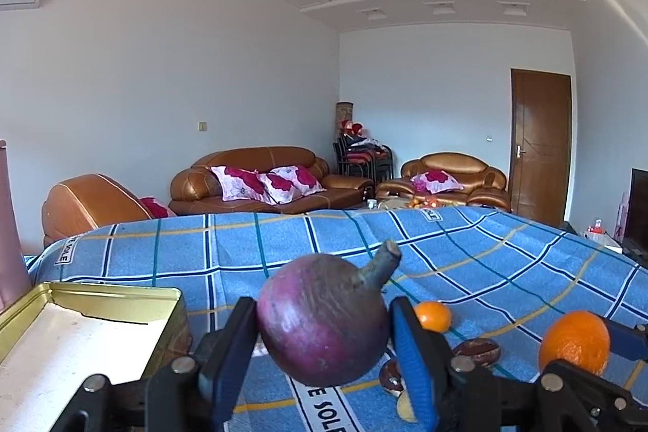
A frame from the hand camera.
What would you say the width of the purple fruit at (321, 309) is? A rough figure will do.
4 cm
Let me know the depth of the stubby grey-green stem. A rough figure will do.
10 cm
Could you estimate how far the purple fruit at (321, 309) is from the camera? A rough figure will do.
10 cm
